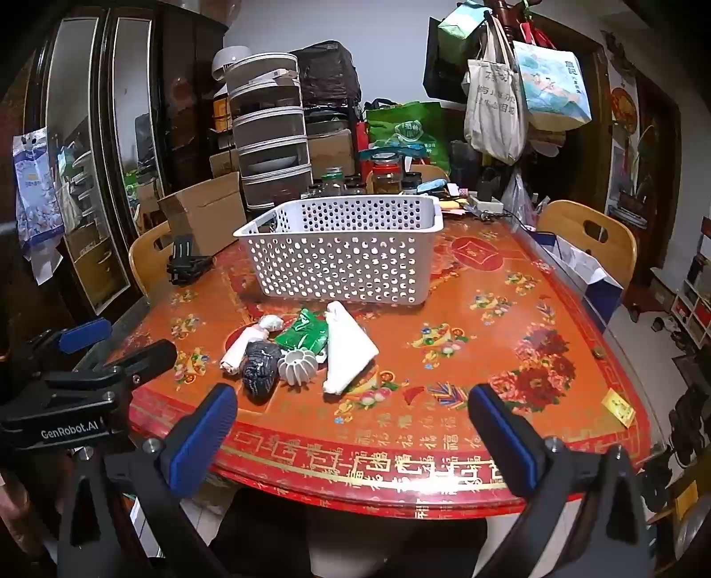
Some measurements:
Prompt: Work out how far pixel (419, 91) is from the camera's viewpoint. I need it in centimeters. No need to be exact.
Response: The estimated depth of pixel (419, 91) from the camera is 117 cm.

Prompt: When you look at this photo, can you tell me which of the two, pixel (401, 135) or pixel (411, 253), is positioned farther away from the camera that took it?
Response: In this photo, of pixel (401, 135) and pixel (411, 253), the more distant one is pixel (401, 135).

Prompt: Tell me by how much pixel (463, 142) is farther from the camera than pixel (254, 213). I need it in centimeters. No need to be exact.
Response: The extra depth of pixel (463, 142) over pixel (254, 213) is 29 cm.

